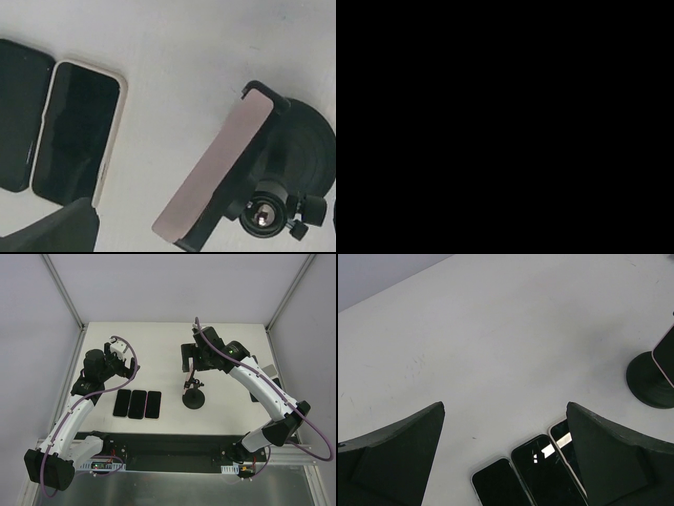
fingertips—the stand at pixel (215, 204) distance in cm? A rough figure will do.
Close to 3 cm.
